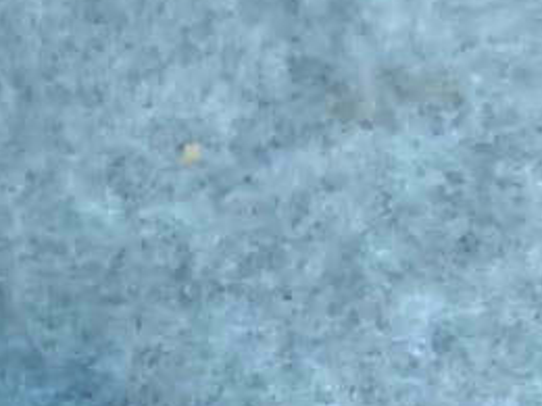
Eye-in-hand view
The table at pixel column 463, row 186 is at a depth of 14 cm.
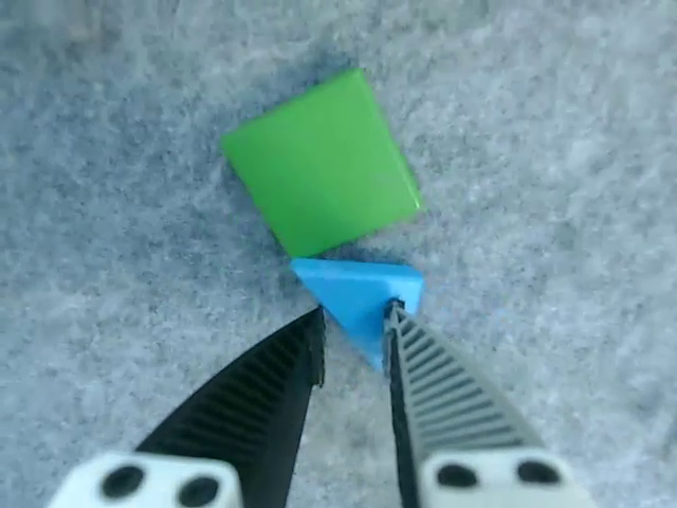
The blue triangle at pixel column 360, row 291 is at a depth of 12 cm.
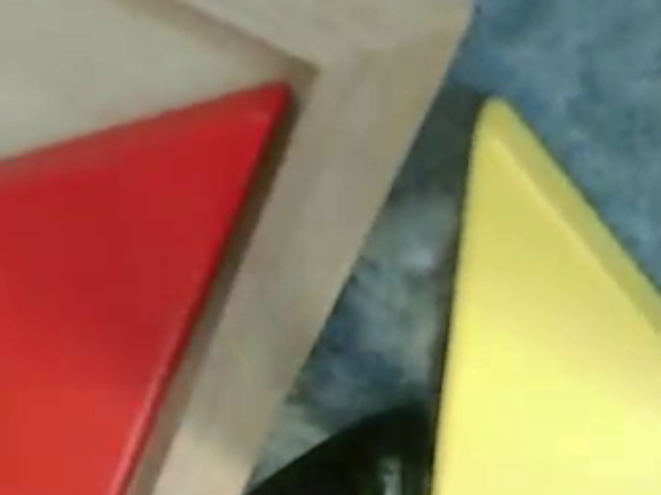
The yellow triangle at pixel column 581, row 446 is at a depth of 10 cm.
